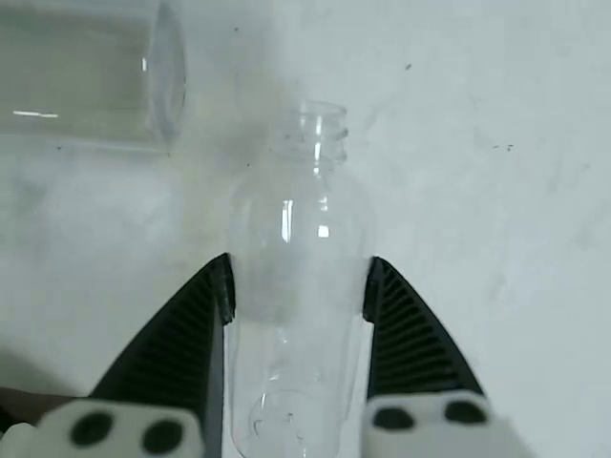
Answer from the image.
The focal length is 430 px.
- What distance separates the point at (x=193, y=61) from the camera? Answer in cm. Tell me briefly.
- 14.6 cm from the camera.
- Please tell me the depth of the point at (x=74, y=108) as seen from the camera. Answer in cm. Answer in a sentence.
- I'd say 14.9 cm.
- the point at (x=396, y=443) vs the point at (x=183, y=187), which is further away
Tell me briefly.
- The point at (x=183, y=187), I'd say.
- I need the depth offset of the point at (x=459, y=318) relative to the point at (x=91, y=52), please. Answer in cm. Tell me briefly.
- Approximately 4.5 cm.
- Report the point-to-point distance between the point at (x=396, y=443) and the point at (x=193, y=61). Answer in cm. Tell me briefly.
- Around 13.0 cm.
- Work out how far the point at (x=558, y=135) is from the camera's viewpoint. Answer in cm. Tell me briefly.
- 15.7 cm, roughly.
- how far is it the point at (x=183, y=187) to the point at (x=91, y=52)
Answer in cm. Answer in a sentence.
- I'd say 5.3 cm.
- What distance separates the point at (x=74, y=108) from the point at (x=558, y=135)? Answer in cm. Answer in a sentence.
- My estimate is 17.2 cm.
